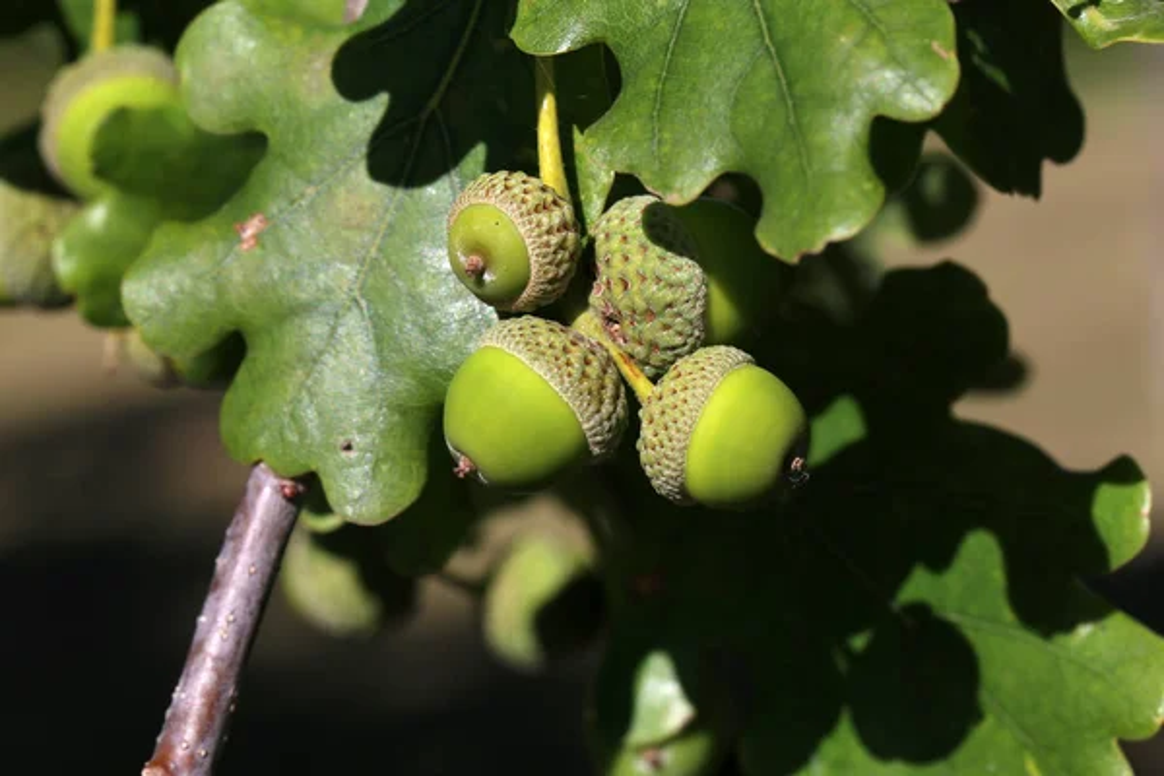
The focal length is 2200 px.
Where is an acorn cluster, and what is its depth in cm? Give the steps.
Pixel: (619, 332)
Opposite edges: (449, 251), (802, 449)
Size in the image = sqrt((802 - 449)**2 + (449 - 251)**2) = 405 px
Real size ~ 4.6 cm
Depth = focal length * real size / size in the image = 2200 * 4.6 / 405 = 25.0 cm
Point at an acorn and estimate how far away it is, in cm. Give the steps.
Pixel: (532, 404)
Opposite edges: (449, 445), (614, 365)
Size in the image = sqrt((614 - 449)**2 + (445 - 365)**2) = 183 px
Real size ~ 2.1 cm
Depth = focal length * real size / size in the image = 2200 * 2.1 / 183 = 25.2 cm
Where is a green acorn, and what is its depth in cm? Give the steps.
Pixel: (648, 284)
Opposite edges: (631, 196), (666, 369)
Size in the image = sqrt((666 - 631)**2 + (369 - 196)**2) = 177 px
Real size ~ 2.0 cm
Depth = focal length * real size / size in the image = 2200 * 2.0 / 177 = 24.9 cm
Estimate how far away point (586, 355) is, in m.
0.251
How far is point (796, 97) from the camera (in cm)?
24.4
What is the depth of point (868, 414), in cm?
32.1
